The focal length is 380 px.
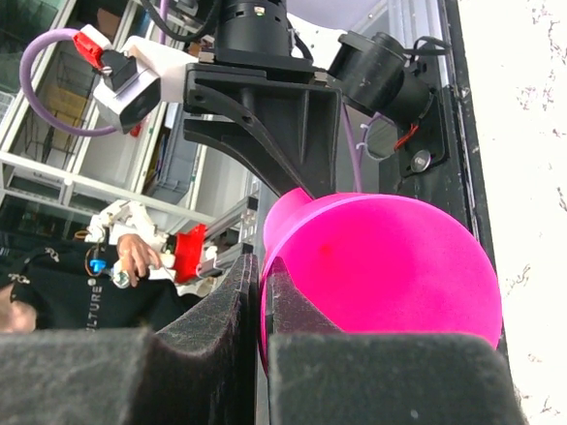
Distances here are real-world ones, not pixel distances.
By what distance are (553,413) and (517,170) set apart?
0.219m

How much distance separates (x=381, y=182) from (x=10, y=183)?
7.277 feet

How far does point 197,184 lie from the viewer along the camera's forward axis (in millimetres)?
2215

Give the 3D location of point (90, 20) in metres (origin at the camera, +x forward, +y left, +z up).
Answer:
(2.248, 1.161, 1.155)

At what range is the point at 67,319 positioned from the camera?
968 mm

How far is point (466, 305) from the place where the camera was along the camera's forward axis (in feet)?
0.457

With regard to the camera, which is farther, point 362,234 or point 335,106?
point 335,106

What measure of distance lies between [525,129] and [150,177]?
2053 millimetres

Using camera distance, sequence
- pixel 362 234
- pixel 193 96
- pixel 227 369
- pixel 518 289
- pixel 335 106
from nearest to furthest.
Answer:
1. pixel 227 369
2. pixel 362 234
3. pixel 193 96
4. pixel 335 106
5. pixel 518 289

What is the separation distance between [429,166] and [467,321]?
37.0 cm

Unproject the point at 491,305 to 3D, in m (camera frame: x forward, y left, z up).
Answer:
(0.130, -0.072, -0.032)

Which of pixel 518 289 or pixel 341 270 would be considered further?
pixel 518 289

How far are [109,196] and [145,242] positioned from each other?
1.180 m

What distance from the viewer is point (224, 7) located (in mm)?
269

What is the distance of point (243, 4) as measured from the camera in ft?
0.868

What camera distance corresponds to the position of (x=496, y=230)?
0.384m

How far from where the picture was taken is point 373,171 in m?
0.573

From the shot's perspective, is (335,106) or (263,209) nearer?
(335,106)

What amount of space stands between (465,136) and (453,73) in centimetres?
10.4

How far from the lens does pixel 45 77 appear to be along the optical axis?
1.974m

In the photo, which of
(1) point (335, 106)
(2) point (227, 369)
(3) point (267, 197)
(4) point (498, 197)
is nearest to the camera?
(2) point (227, 369)

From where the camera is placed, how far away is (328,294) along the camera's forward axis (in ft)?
0.566

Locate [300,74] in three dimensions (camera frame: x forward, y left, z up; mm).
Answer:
(259, -12, 94)
